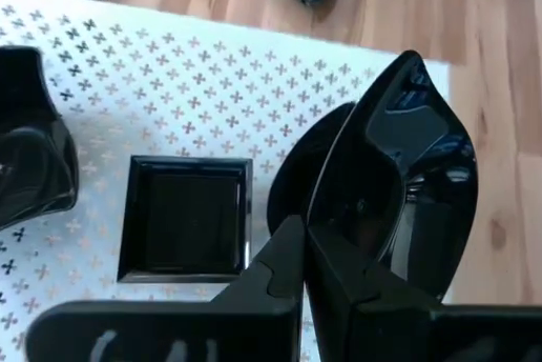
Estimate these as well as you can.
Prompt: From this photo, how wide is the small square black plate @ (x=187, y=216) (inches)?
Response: 2.5 in

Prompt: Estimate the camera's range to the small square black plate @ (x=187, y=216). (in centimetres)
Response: 17.3 cm

